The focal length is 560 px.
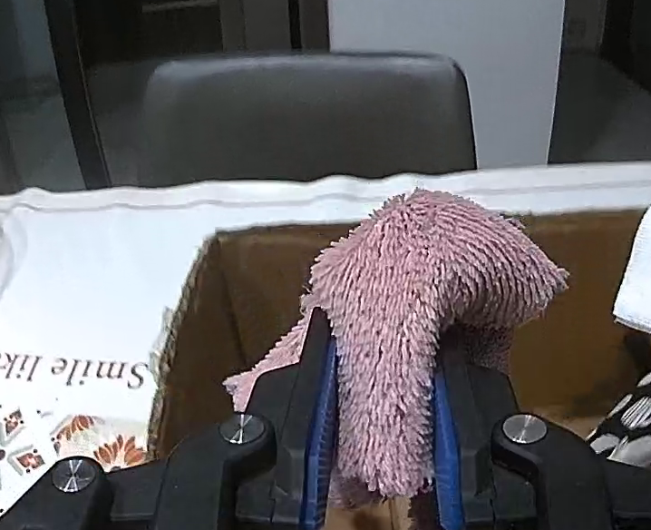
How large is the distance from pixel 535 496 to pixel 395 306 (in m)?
0.039

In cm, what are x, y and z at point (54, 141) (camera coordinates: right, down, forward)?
(-86.5, -35.9, 158.9)

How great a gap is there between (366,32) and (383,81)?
778mm

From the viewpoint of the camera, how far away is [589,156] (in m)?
2.060

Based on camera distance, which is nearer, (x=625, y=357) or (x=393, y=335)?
(x=393, y=335)

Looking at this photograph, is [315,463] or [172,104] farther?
[172,104]

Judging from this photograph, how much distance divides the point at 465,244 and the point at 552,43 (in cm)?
137.2

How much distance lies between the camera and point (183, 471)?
0.239ft

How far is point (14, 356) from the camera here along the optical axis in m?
0.387

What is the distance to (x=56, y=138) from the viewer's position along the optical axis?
1585mm

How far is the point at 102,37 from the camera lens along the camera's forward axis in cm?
303.9

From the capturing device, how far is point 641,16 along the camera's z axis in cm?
257.6

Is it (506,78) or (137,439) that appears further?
(506,78)

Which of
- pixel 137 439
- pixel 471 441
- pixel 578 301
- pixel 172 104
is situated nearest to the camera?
pixel 471 441

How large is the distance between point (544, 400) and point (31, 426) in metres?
0.328

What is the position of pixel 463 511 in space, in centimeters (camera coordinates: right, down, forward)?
(1.7, 3.3, 6.7)

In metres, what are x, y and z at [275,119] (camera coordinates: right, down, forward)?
(-0.055, -0.154, 0.581)

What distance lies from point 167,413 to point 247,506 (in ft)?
0.334

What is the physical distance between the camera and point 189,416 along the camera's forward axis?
0.603ft

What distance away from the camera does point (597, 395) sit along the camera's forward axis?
29.1 centimetres

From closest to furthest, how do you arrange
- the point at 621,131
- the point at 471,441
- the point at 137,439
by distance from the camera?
the point at 471,441 → the point at 137,439 → the point at 621,131

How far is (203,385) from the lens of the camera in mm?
206

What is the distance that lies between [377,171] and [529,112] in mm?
962
